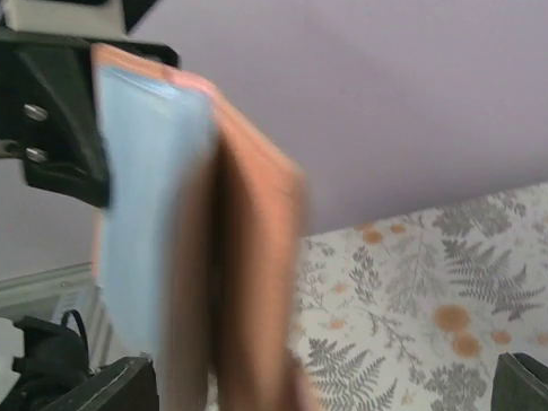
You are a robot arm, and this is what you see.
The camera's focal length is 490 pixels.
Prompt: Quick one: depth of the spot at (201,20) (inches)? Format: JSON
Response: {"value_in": 22.4}

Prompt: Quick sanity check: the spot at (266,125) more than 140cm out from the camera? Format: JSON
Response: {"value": false}

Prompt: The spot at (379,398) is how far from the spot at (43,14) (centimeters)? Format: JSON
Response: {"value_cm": 42.6}

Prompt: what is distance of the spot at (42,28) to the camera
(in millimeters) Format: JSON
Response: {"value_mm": 236}

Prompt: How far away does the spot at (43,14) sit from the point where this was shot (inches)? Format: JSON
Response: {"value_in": 9.3}

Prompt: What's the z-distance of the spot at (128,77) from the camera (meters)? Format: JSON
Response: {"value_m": 0.169}

